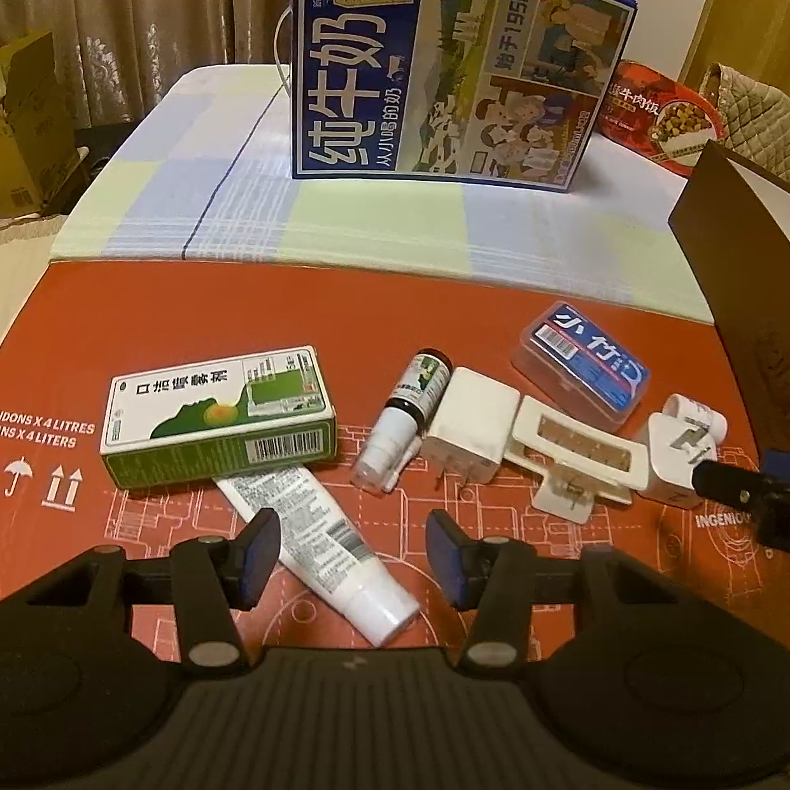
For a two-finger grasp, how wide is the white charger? about 0.040 metres
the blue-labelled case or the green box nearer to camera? the green box
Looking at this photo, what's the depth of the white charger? about 0.240 metres
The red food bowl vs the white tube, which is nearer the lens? the white tube
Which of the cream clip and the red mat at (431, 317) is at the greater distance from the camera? the red mat
